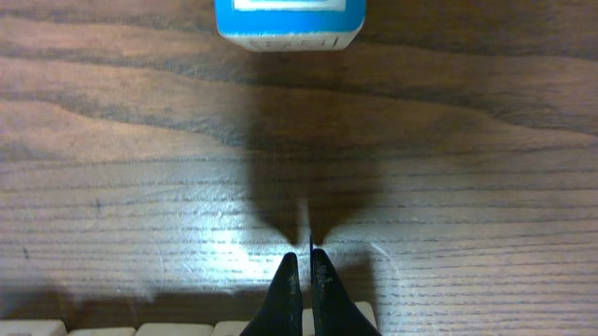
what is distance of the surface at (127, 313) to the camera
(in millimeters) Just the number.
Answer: 119
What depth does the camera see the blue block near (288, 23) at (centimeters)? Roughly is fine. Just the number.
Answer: 6
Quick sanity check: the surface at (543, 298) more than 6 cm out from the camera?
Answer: Yes.
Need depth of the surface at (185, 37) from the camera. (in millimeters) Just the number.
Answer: 92
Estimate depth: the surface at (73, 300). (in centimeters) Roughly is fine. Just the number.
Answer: 12
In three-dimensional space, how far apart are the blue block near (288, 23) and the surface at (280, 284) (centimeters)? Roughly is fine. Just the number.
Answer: 6
